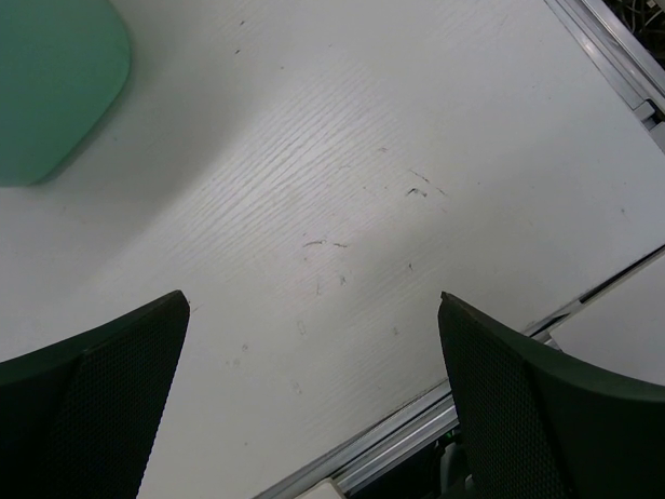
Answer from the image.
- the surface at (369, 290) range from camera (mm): 322
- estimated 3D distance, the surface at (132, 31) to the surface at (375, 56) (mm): 200
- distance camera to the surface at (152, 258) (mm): 352
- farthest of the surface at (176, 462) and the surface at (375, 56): surface at (176, 462)
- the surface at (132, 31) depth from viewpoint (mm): 342
